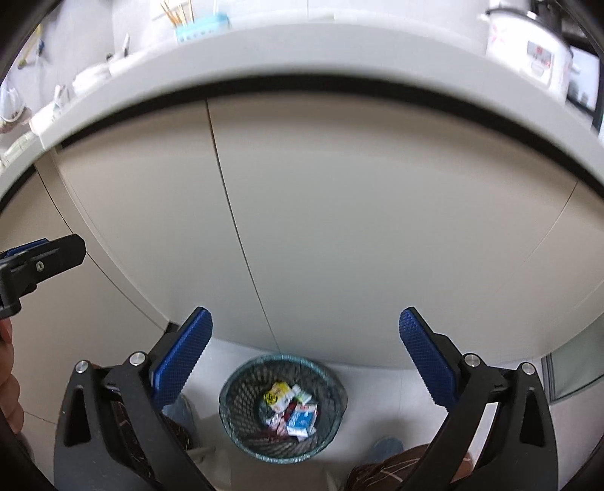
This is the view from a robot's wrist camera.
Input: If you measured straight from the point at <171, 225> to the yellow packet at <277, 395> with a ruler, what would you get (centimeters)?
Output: Best guess: 60.3 centimeters.
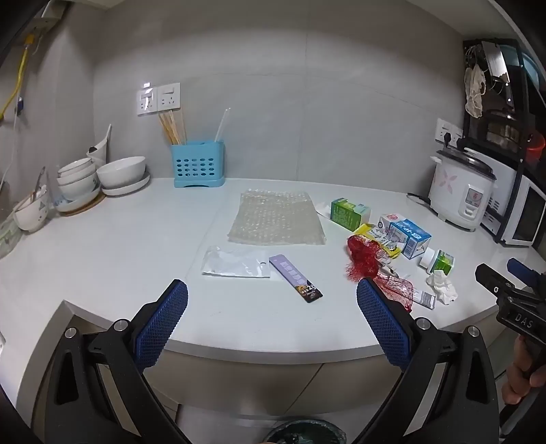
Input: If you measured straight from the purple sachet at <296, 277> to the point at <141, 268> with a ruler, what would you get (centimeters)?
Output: Best guess: 24.4 centimeters.
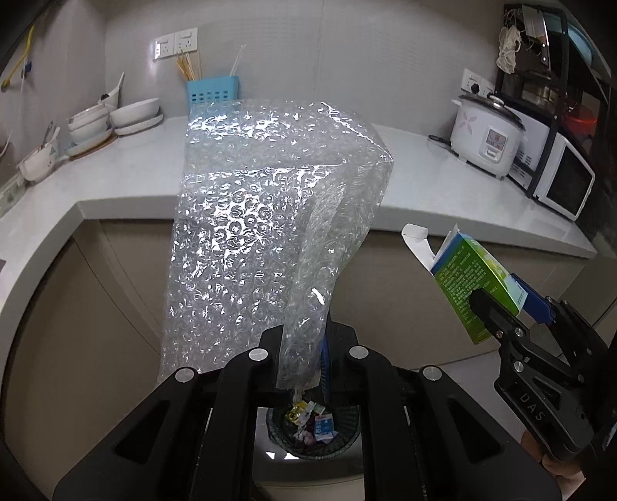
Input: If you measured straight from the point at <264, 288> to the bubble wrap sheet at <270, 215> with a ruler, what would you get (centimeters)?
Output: Best guess: 5.4 centimeters.
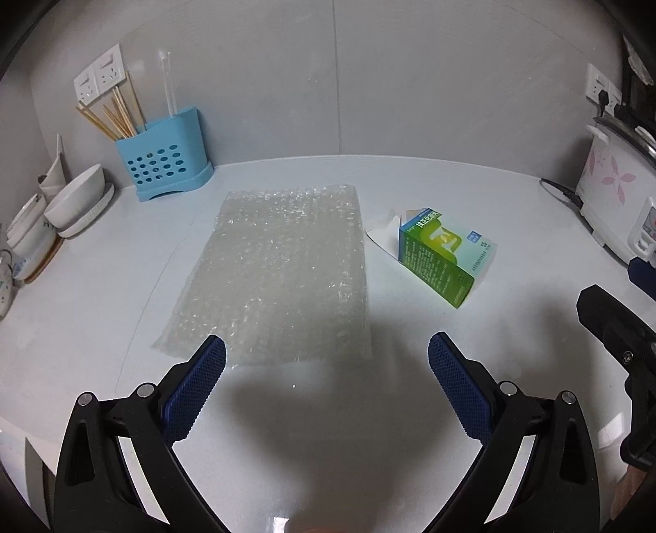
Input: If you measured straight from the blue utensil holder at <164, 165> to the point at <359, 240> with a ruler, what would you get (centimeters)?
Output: Best guess: 33.9 centimeters.
